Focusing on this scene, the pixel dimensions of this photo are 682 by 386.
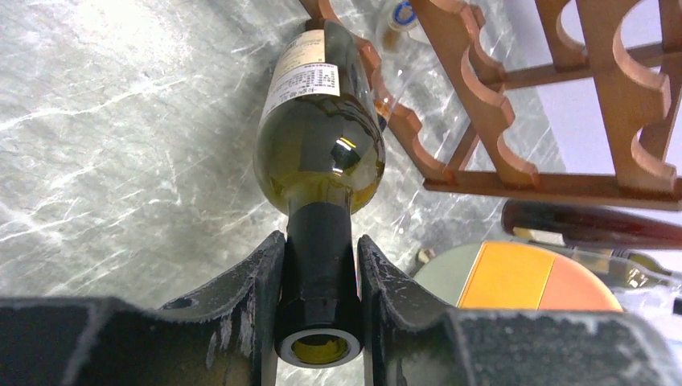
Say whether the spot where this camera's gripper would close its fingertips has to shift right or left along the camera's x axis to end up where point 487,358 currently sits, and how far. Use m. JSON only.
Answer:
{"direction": "right", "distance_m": 0.020}

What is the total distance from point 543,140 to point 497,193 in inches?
17.03

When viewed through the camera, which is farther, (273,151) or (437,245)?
(437,245)

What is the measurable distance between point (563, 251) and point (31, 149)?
802 millimetres

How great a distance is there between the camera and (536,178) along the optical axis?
0.374 metres

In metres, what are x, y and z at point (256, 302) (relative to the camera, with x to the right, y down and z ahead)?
(-0.018, 0.023, 0.075)

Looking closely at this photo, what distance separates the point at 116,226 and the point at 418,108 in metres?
0.379

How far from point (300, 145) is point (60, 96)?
0.193 metres

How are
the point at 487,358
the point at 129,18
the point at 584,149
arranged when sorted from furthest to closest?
the point at 584,149 > the point at 129,18 > the point at 487,358

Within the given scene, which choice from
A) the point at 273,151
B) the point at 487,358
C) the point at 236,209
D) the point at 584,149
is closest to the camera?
the point at 487,358

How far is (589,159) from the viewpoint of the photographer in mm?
792

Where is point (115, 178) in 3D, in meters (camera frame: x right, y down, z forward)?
(-0.170, -0.013, 0.261)

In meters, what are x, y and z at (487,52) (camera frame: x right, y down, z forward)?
(0.247, -0.238, 0.576)

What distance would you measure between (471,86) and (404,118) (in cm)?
9.9

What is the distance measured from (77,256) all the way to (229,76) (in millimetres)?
186

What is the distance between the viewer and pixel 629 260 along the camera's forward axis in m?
0.604

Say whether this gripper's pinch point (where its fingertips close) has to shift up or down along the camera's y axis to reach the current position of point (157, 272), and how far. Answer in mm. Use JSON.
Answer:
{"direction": "down", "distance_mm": 46}

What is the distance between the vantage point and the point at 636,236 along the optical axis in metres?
0.507

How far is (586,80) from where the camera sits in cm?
64.7

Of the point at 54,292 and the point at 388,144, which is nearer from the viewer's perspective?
the point at 54,292

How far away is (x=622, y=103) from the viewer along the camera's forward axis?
25.1 cm

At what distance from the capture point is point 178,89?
28.3 cm

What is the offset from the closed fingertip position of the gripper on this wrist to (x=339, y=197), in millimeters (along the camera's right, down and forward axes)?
(6, -16, 6)

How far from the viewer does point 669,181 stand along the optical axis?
0.932 feet

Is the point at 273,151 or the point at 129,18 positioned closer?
the point at 273,151

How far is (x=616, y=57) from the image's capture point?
23.0 centimetres

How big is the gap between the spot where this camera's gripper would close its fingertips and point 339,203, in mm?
16
